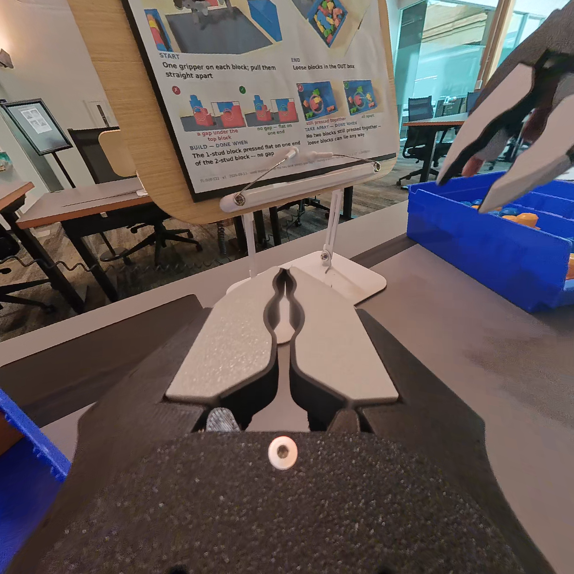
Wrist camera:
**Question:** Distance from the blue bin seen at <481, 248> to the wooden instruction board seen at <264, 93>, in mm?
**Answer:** Straight line: 348 millimeters.

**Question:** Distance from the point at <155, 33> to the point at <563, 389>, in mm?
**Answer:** Straight line: 478 millimeters.

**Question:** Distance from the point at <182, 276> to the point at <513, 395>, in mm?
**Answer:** Straight line: 1959 millimeters.

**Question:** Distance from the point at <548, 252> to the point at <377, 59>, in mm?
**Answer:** Straight line: 302 millimeters.

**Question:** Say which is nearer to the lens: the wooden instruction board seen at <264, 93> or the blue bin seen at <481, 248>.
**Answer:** The wooden instruction board sits closer.

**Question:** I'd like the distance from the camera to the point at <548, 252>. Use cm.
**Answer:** The point at <548, 252> sits about 26.2 centimeters away.

